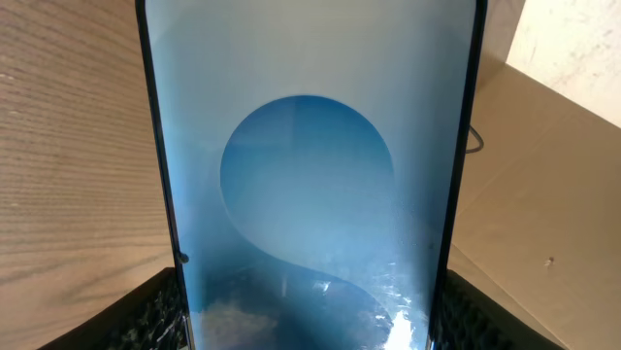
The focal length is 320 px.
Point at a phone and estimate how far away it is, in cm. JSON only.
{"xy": [311, 92], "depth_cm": 7.2}
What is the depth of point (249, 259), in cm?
8.5
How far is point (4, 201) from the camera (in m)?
0.161
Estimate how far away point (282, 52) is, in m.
0.069
